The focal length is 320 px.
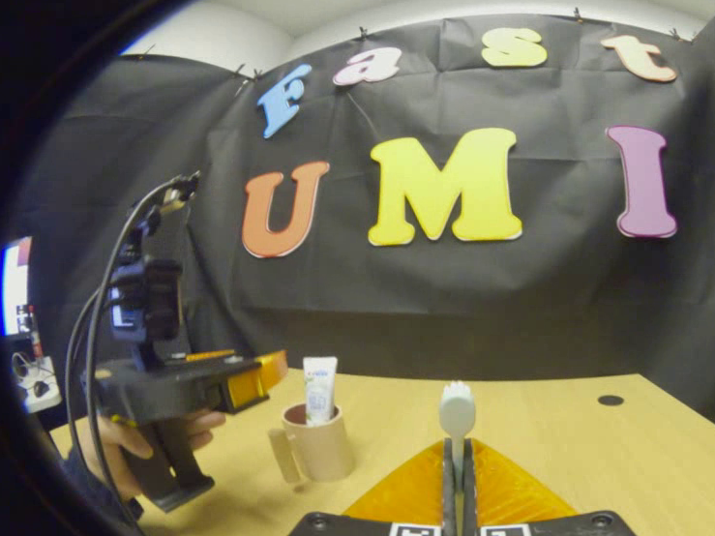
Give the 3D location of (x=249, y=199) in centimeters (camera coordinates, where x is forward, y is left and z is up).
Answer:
(100.8, 38.9, 26.6)

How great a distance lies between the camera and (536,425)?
372mm

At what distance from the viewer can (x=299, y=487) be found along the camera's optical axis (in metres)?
0.293

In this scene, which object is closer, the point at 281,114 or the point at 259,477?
the point at 259,477

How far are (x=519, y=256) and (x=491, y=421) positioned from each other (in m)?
0.388

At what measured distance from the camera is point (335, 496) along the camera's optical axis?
27.3cm

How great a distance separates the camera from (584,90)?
53.3cm

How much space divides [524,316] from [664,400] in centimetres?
37.3

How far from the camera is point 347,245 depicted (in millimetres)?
796

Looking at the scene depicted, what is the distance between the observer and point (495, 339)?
2.008ft

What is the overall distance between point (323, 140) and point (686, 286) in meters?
1.096

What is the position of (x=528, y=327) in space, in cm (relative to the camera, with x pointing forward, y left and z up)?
(57.9, -36.4, -14.3)

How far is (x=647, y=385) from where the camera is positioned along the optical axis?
0.386 metres

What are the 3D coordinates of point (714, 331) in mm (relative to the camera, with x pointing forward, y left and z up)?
(327, -787, -137)

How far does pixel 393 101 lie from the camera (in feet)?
2.682

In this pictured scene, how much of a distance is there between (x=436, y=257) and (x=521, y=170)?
11.98 inches

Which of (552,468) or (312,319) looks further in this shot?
(312,319)

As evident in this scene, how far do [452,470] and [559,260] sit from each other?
59.7 centimetres

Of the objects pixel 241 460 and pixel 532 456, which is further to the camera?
pixel 241 460

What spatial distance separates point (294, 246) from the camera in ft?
2.860

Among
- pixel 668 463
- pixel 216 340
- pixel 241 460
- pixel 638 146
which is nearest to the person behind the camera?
pixel 668 463

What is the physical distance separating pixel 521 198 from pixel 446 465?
65.3cm

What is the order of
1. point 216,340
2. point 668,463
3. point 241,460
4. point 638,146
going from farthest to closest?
point 216,340, point 638,146, point 241,460, point 668,463
